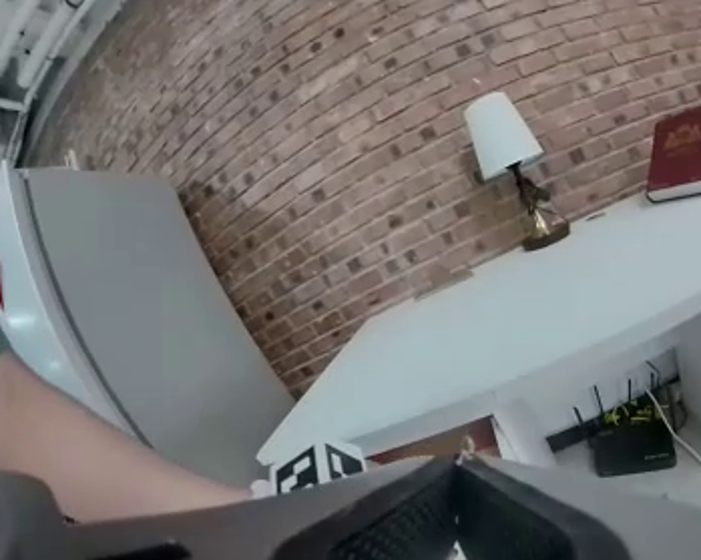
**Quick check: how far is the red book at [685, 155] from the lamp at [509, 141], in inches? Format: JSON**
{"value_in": 15.1}

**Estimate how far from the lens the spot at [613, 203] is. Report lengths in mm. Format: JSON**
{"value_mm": 634}

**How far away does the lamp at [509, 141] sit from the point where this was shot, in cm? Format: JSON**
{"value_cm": 57.2}

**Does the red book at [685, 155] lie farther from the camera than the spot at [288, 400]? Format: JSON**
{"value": false}

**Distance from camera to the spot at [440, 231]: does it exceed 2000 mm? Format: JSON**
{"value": false}

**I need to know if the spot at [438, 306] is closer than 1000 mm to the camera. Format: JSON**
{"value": true}

